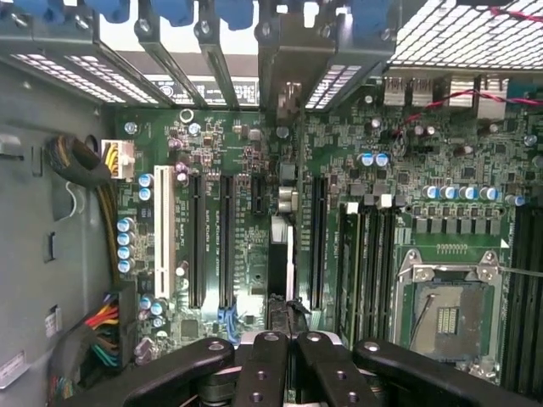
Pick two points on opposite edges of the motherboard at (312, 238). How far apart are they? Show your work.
Physical size ≈ 27.0 cm
Endpoints: (119, 233), (511, 244)
Size in the image = √((511 - 119)² + (244 - 233)²) = 392 px
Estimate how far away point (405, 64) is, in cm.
18.4
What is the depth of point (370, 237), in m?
0.23
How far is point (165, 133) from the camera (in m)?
0.22
